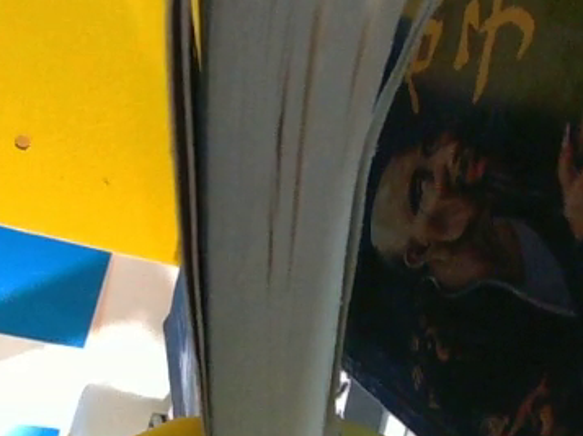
Roughly how much farther back than the spot at (x=520, y=371) is the spot at (x=80, y=110)? Write numbers in words. Answer: Twelve centimetres.
Roughly how much farther back than the spot at (x=551, y=423) is the spot at (x=160, y=314)? Write numbers in words. Answer: Seventy-eight centimetres.
What's the camera's distance to the spot at (x=48, y=284)? Write numbers in words. Answer: Eighty-five centimetres.
Distance of the spot at (x=51, y=250) from the lens? Write numbers in words. Answer: Eighty-four centimetres.
